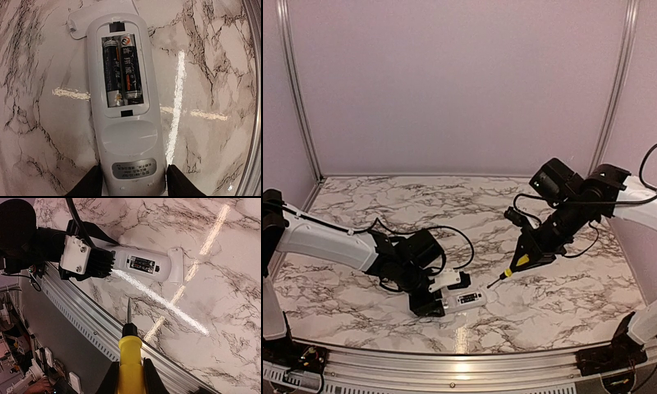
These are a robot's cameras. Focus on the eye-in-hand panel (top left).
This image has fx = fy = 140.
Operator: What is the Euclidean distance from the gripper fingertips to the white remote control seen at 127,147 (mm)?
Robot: approx 31 mm
